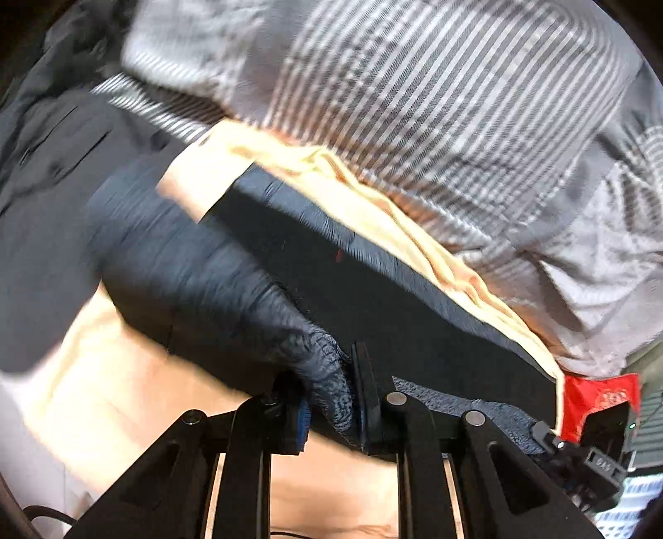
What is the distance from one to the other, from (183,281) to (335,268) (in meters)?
0.167

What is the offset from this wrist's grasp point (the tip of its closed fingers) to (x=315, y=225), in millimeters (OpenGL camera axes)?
(-18, 91, -127)

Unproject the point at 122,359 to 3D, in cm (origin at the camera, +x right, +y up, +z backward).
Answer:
(-17.8, -6.7, -15.2)

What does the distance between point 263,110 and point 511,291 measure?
0.460 m

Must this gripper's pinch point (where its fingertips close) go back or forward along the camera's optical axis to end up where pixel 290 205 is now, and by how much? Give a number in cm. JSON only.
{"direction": "forward", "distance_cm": 11.7}

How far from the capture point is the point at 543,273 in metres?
0.297

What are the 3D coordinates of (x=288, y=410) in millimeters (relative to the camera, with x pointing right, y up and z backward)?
(-15, -42, -74)

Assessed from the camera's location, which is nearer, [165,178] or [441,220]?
[165,178]

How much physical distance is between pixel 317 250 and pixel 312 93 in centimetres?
18.4

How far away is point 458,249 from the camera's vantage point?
32.7cm

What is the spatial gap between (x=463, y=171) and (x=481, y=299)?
0.723ft

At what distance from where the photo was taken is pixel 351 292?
0.841 feet

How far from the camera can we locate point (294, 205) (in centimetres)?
25.0

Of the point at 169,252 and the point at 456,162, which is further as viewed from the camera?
the point at 456,162

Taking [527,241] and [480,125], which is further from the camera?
[527,241]

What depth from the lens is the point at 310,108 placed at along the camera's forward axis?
0.819 ft

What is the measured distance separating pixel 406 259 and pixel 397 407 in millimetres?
265

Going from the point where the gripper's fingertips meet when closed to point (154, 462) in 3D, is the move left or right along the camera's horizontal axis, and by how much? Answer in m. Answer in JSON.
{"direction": "left", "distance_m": 0.050}

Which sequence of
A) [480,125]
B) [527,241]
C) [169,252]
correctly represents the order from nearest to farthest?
1. [169,252]
2. [480,125]
3. [527,241]

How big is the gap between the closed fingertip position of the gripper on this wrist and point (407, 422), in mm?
70

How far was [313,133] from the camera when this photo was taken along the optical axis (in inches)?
10.80

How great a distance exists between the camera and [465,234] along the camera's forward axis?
30.6cm

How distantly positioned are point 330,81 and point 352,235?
180 millimetres

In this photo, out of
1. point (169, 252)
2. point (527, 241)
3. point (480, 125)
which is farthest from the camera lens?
point (527, 241)

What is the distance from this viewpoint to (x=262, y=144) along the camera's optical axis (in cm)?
26.3

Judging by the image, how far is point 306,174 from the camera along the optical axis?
10.97 inches

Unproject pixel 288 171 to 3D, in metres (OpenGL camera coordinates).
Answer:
(-0.052, 0.123, -0.270)
